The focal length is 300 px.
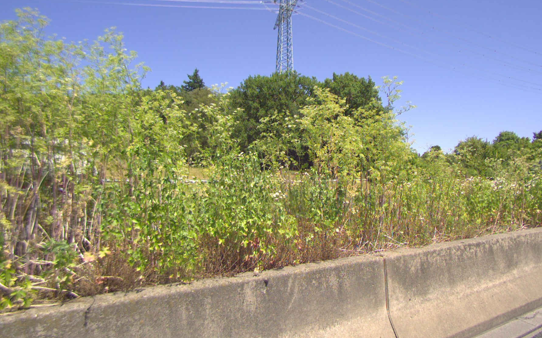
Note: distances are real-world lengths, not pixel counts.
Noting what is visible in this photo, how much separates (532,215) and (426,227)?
1771 mm

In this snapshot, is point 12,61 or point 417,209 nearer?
point 12,61

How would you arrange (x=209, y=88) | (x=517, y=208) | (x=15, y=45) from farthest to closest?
(x=517, y=208) > (x=209, y=88) > (x=15, y=45)

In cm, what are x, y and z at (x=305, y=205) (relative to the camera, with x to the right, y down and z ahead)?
(32, 33, 274)

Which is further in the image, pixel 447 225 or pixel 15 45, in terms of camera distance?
pixel 447 225

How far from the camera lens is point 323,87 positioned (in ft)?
8.60

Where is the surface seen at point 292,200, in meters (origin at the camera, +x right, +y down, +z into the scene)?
(0.23, 0.32, 3.16)

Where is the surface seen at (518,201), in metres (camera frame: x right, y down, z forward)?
(3.87, 0.49, 4.60)

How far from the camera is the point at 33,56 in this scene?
220 cm

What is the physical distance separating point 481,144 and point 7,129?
61.4m

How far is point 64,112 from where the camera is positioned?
259cm

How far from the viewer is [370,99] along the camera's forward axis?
12.0ft

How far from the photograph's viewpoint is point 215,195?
221 cm

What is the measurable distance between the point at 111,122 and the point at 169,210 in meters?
1.10

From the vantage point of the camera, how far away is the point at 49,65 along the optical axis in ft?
8.00

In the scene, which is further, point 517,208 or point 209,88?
point 517,208

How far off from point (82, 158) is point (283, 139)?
194 centimetres

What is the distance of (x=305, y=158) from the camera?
307cm

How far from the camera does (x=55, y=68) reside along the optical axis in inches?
97.2

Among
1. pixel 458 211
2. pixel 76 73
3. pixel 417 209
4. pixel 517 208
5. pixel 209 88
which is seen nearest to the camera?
pixel 76 73

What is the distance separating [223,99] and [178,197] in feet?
3.41

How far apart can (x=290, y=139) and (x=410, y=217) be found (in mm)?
1627

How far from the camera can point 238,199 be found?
2266 millimetres
